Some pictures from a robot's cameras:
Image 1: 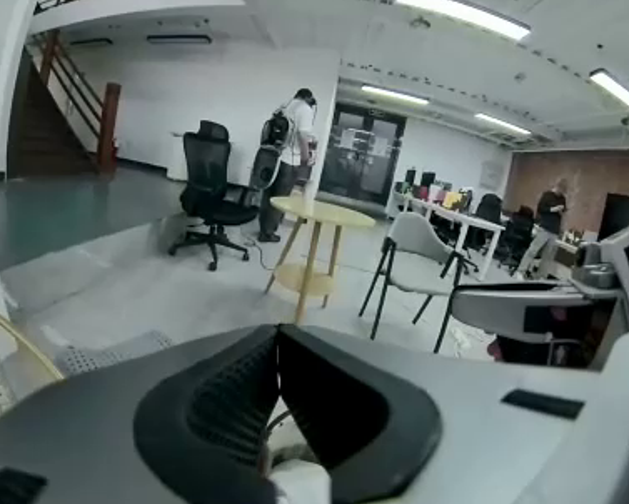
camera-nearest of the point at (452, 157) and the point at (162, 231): The point at (162, 231)
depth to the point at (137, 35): 2.87 meters
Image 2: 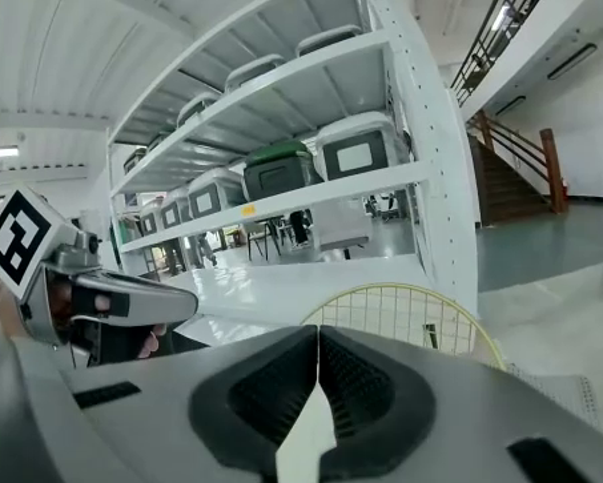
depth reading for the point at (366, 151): 0.63 meters
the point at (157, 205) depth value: 1.25 meters
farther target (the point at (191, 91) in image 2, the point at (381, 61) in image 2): The point at (191, 91) in image 2
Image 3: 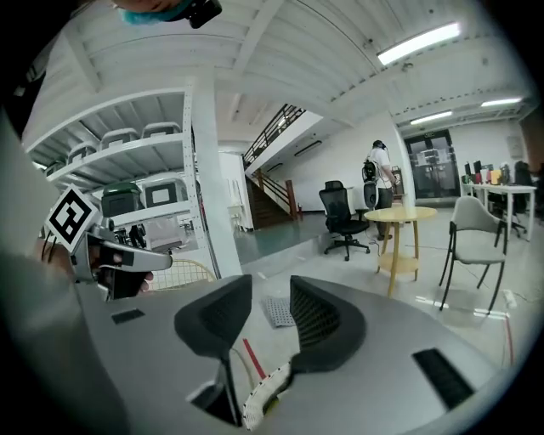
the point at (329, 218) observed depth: 1.73 meters
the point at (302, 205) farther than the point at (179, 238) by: 4.00 meters
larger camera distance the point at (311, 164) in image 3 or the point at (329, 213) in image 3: The point at (311, 164) in image 3
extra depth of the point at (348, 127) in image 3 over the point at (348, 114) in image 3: 0.57 meters
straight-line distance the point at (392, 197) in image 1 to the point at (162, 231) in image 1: 4.41 meters
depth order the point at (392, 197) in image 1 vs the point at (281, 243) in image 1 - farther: The point at (392, 197) in image 1
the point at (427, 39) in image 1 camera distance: 2.53 meters
